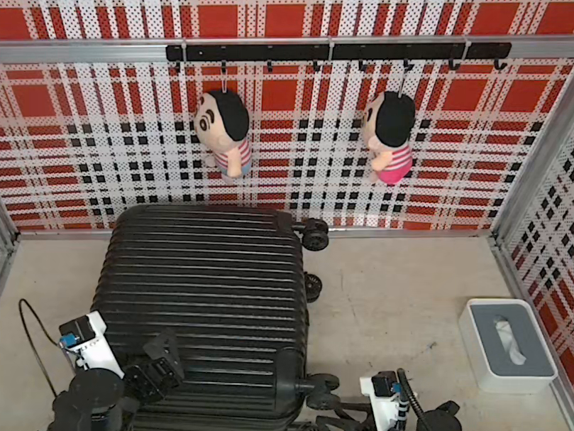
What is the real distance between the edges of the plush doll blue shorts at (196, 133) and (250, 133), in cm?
10.5
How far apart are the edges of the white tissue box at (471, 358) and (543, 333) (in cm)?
16.0
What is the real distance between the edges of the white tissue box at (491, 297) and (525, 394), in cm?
19.6
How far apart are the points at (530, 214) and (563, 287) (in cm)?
20.0
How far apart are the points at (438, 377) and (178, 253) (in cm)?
55.0
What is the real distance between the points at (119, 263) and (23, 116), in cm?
39.1
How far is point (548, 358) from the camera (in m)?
0.952
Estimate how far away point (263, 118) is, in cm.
105.9
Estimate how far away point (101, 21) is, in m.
0.894
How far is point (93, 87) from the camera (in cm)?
99.3
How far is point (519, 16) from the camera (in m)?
0.895
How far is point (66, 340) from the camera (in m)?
0.615
